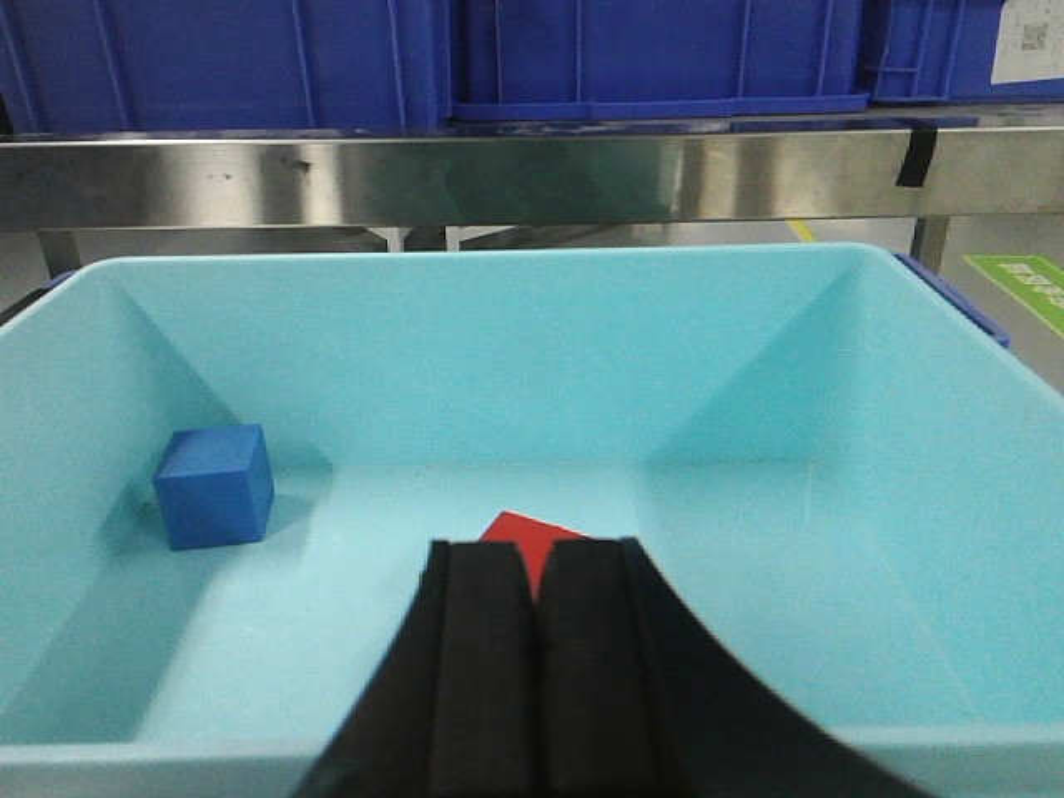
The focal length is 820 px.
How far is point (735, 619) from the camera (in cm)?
28.5
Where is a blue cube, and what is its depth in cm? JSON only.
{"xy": [215, 486], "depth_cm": 30.7}
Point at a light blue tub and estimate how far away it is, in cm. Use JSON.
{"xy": [933, 418], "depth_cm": 27.5}
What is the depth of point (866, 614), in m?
0.28
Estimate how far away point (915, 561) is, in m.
0.29
